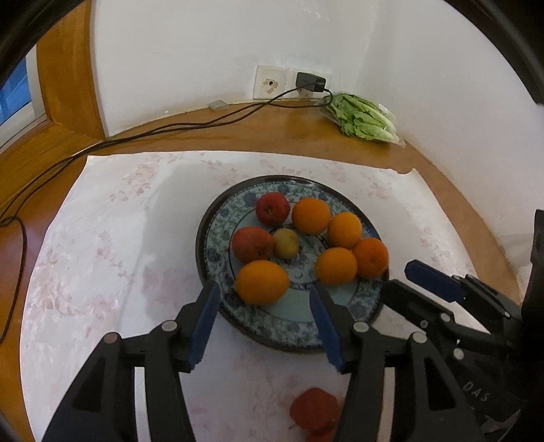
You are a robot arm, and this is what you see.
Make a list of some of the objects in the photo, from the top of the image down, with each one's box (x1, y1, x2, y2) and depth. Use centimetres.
1. white wall socket: [253, 65, 332, 100], 39.9 cm
2. black power adapter: [295, 72, 326, 92], 39.4 cm
3. green lettuce: [327, 94, 399, 143], 38.0 cm
4. white floral tablecloth: [20, 151, 475, 442], 15.5 cm
5. blue patterned plate: [196, 175, 388, 353], 14.2 cm
6. red fruit: [255, 192, 290, 227], 17.9 cm
7. orange fruit: [292, 198, 331, 235], 17.8 cm
8. orange fruit: [327, 212, 362, 249], 17.4 cm
9. red fruit: [231, 226, 275, 265], 15.1 cm
10. small yellow-green fruit: [273, 228, 299, 260], 16.5 cm
11. orange fruit: [352, 238, 389, 279], 15.7 cm
12. orange fruit: [315, 248, 357, 285], 15.3 cm
13. orange fruit: [235, 260, 290, 305], 13.3 cm

